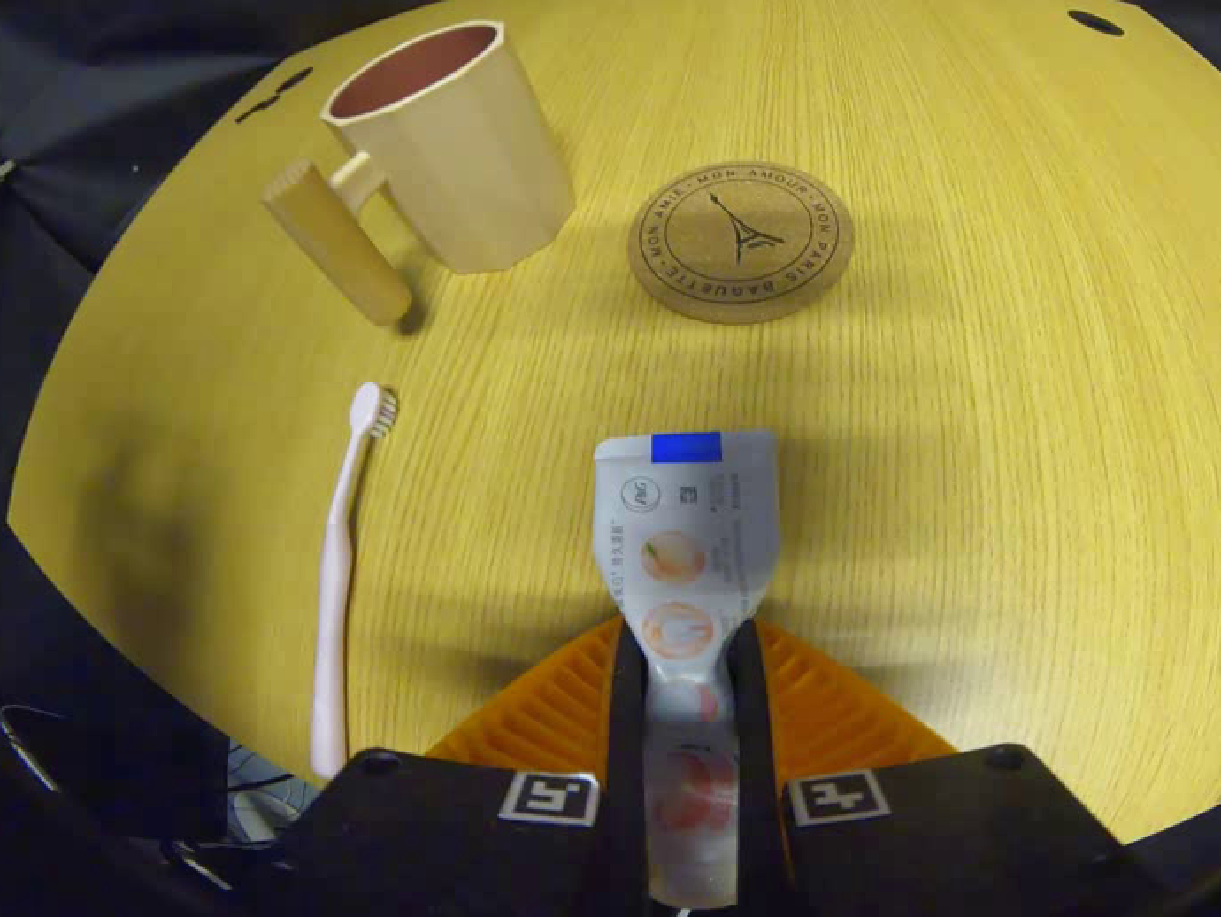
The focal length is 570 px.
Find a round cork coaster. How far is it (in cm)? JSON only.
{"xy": [740, 241], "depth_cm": 22.9}
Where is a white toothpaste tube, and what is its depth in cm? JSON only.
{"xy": [685, 485], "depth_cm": 13.6}
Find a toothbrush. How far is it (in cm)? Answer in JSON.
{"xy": [370, 406], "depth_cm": 21.4}
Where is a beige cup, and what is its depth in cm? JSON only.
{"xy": [434, 117], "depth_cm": 17.2}
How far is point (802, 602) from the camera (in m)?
0.16
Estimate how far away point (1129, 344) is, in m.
0.17
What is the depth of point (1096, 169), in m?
0.22
